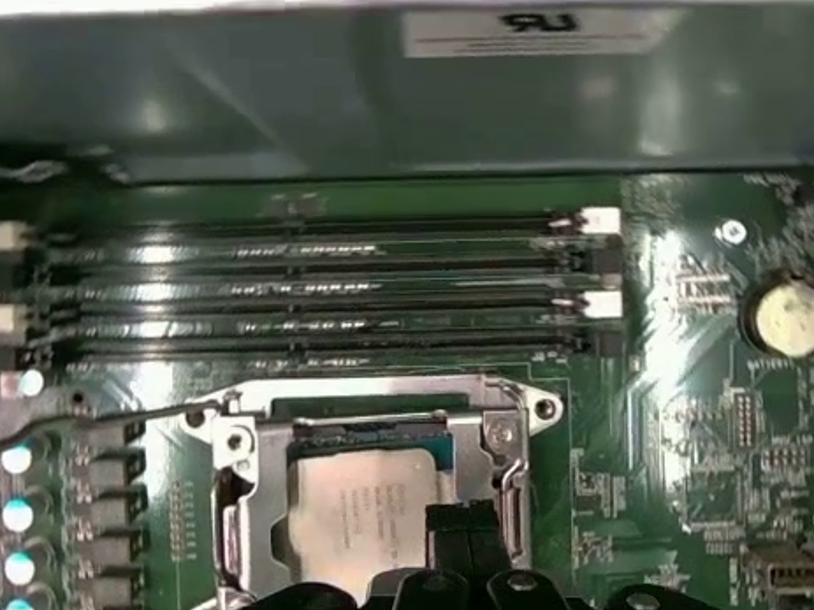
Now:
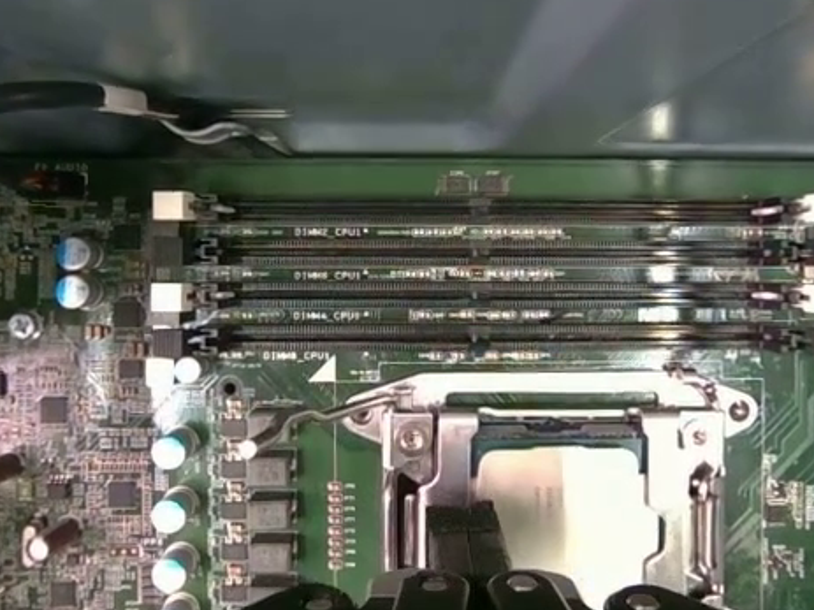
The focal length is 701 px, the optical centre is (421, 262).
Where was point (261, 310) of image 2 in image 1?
[102, 326]
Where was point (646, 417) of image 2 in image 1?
[450, 418]
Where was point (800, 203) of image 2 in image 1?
[581, 216]
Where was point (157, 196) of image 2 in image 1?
out of view
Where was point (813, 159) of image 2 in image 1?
[612, 172]
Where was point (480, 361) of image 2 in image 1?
[303, 368]
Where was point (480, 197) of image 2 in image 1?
[296, 219]
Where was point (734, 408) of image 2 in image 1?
[540, 407]
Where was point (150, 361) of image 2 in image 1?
[3, 375]
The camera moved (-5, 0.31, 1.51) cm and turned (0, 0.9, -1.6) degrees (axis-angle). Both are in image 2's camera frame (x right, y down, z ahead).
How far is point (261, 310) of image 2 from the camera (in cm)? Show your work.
In image 1: (102, 326)
Lens distortion: small
With the camera's turn undone = (102, 326) rotated by (0, -0.9, 1.6) degrees = (87, 317)
Shift in x = 87 - 261 = -174 px
Pixels from centre = 87 - 421 = -334 px
Depth = (focal length × move right - pixels from centre × move ahead) / shift = (701 × (-5) - (-334) × 1.51) / (-174) = (-3505 - (-504.34)) / (-174) = -3000.66 / (-174) = 17.2 cm
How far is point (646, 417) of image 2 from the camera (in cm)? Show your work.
In image 1: (450, 418)
Lens distortion: small
With the camera's turn undone = (450, 418) rotated by (0, -0.9, 1.6) degrees = (435, 419)
Shift in x = 435 - 646 = -211 px
Pixels from centre = 435 - 421 = 14 px
Depth = (focal length × move right - pixels from centre × move ahead) / shift = (701 × (-5) - 14 × 1.51) / (-211) = (-3505 - 21.14) / (-211) = -3526.14 / (-211) = 16.7 cm
